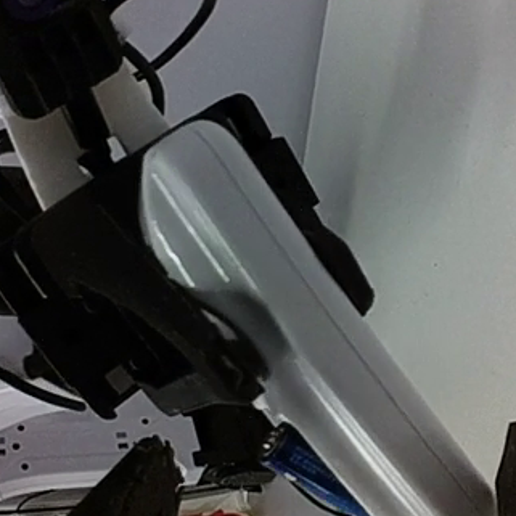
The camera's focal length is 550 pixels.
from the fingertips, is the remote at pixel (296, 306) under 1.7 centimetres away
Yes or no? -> no
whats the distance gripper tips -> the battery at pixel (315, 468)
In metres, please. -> ~0.006 metres
